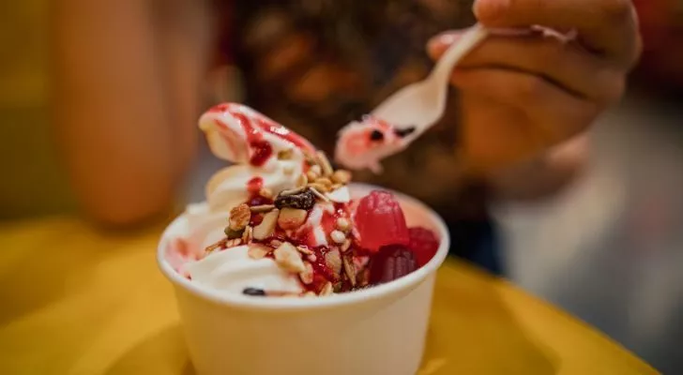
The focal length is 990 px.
what depth is the paper cup rim near [311, 301] at
Roughly is fine.
0.30 m.
How far away from the viewer does point [526, 8] sit? Roughly is fine.
0.37 m.
Which of the two, the red gummy candy near [380, 221] or point [409, 127], is further from the camera?
Point [409, 127].
Work out how far point [97, 254] is from the camera's viewpoint. Roughly is fine.
0.43 m.
